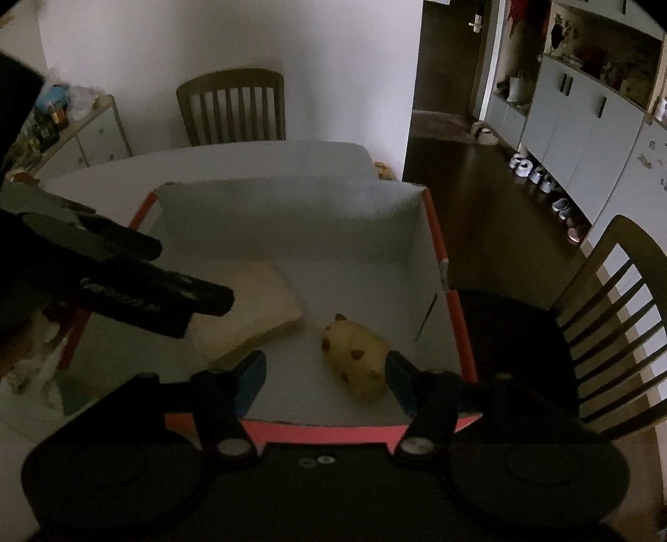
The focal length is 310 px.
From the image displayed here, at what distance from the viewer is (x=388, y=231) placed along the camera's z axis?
30.8 centimetres

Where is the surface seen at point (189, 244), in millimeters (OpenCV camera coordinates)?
(-159, -45, 330)

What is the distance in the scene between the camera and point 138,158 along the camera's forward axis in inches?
21.75

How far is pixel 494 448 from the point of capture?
50mm

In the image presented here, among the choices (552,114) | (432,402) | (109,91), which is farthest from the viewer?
(552,114)

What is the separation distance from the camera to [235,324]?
0.889ft

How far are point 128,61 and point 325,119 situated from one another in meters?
0.898

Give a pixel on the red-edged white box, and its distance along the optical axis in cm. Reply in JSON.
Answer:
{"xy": [438, 233], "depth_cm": 23.2}

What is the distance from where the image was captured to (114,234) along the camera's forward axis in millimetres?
180

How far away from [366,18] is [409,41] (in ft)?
0.613

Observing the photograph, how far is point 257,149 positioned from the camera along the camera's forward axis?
20.91 inches

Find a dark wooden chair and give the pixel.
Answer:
(616, 316)

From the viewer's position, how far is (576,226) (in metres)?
1.475

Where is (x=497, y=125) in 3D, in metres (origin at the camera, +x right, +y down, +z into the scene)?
(1.496, -1.392, 2.164)

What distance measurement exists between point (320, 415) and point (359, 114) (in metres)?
1.208

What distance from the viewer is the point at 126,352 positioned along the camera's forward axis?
23.4cm

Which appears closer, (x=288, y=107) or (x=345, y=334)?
(x=345, y=334)

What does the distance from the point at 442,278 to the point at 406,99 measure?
116.4cm

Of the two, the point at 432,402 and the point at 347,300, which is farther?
the point at 347,300
